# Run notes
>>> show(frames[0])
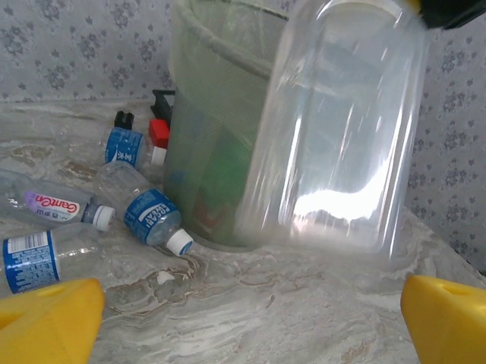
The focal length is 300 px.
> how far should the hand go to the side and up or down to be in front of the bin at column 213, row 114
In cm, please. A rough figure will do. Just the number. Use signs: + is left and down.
(4, 0)
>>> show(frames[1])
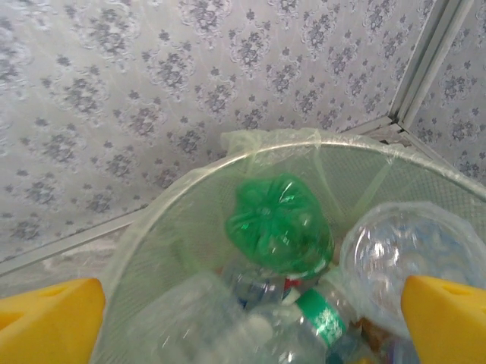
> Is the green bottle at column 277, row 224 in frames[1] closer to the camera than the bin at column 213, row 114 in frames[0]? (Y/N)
Y
